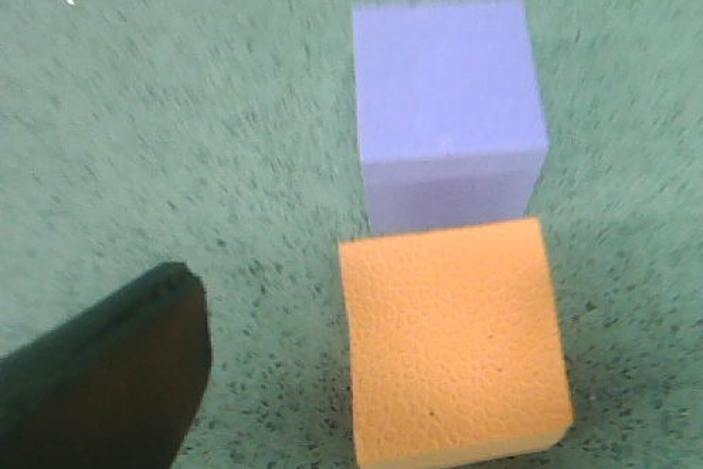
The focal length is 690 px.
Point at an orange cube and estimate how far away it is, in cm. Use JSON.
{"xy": [451, 312], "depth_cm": 19.4}
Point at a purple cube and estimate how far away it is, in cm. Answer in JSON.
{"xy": [448, 101], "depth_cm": 22.6}
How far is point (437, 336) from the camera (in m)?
0.190
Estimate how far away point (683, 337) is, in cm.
25.3
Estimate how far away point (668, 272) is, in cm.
26.5
